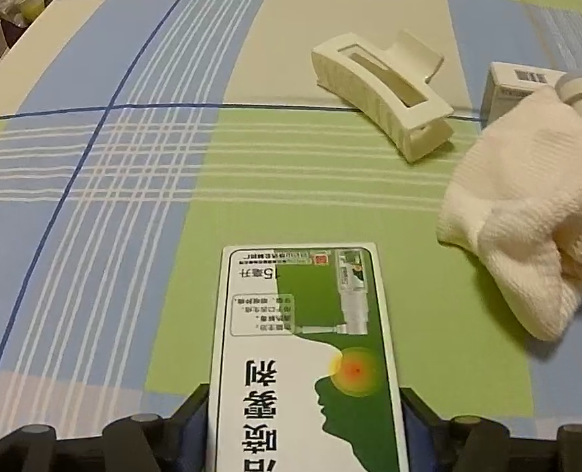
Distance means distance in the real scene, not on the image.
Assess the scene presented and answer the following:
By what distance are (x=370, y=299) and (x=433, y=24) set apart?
267 mm

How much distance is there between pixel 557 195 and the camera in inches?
6.09

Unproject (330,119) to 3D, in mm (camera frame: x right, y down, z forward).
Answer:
(21, -64, 271)

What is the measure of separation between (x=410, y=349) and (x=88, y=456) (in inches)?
5.10

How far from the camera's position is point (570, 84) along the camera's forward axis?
20.0 cm

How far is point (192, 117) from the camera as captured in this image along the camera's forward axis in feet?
0.91

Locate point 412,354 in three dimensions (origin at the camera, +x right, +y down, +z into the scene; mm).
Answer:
(46, 45, 183)

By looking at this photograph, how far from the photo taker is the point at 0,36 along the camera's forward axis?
98.8 cm

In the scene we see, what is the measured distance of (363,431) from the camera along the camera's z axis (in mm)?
120

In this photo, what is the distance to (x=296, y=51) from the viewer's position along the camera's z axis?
12.46 inches

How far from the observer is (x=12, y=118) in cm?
29.7

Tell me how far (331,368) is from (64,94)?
272 millimetres

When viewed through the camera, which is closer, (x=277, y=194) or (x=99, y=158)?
(x=277, y=194)

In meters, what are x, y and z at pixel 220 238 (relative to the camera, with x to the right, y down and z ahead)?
(-0.032, 0.001, 0.223)

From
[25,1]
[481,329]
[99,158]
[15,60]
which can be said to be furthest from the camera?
[25,1]

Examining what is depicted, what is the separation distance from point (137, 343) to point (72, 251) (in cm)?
6.4

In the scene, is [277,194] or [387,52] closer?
[277,194]

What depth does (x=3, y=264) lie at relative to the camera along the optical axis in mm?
220

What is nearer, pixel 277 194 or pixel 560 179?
pixel 560 179

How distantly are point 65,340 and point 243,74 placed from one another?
0.633 feet

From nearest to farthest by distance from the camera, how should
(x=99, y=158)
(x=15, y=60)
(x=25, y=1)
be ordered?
(x=99, y=158), (x=15, y=60), (x=25, y=1)

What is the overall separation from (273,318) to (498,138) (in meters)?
0.12

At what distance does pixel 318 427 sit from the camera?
12.2 centimetres
